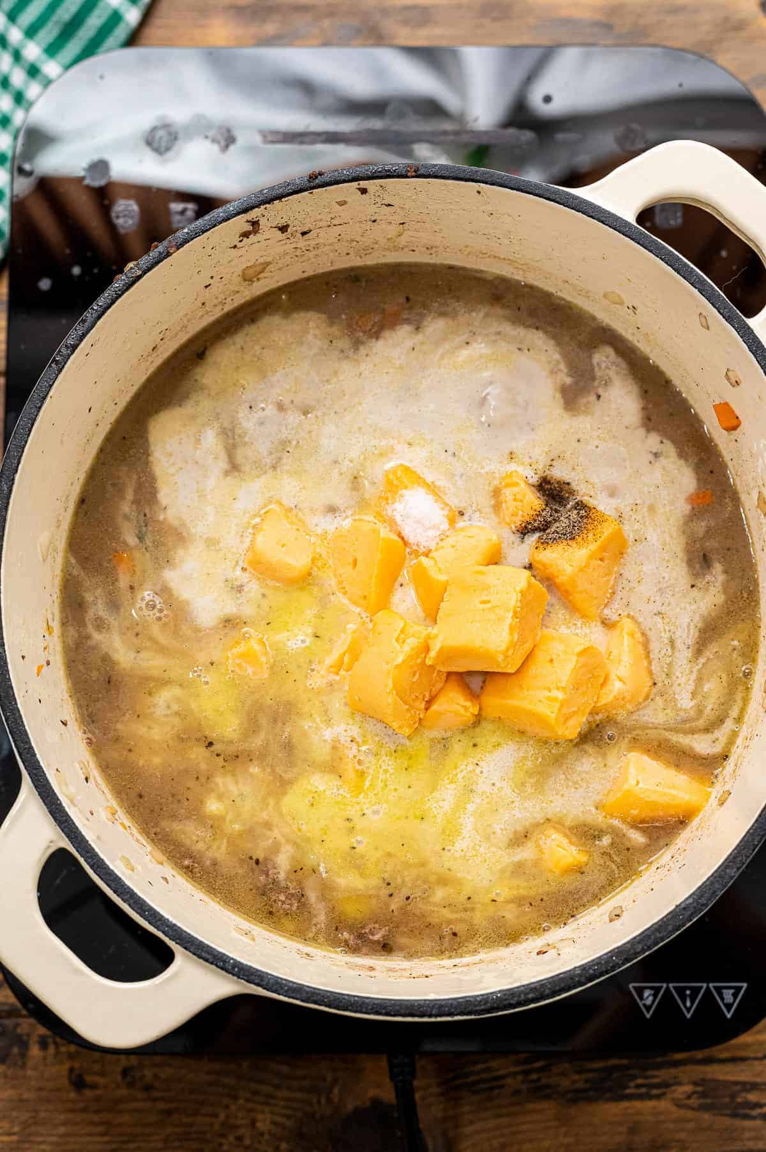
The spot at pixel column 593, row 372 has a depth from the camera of 48.6 cm.
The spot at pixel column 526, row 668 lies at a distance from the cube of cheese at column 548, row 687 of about 0.9 cm.
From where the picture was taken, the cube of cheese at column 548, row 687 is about 45.4 cm away.
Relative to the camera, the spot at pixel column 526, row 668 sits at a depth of 45.8 cm.
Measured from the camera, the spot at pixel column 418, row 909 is 47.1 cm away.
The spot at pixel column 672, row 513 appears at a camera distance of 48.1 cm.
